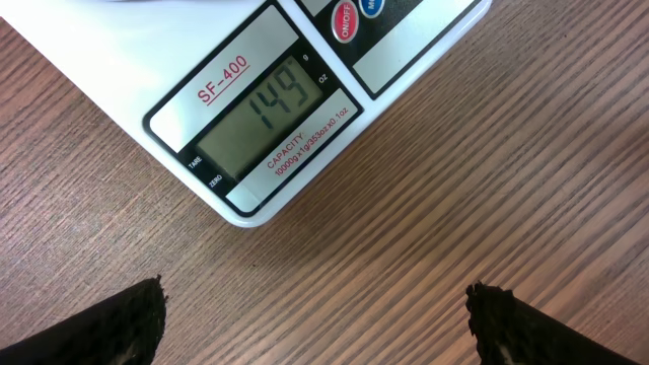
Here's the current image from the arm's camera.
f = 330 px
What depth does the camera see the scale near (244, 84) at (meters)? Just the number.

0.125

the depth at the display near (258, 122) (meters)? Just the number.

0.130

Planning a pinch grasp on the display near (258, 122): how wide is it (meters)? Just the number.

0.020

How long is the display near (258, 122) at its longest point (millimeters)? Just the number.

50

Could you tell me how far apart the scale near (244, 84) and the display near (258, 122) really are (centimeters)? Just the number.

1.5

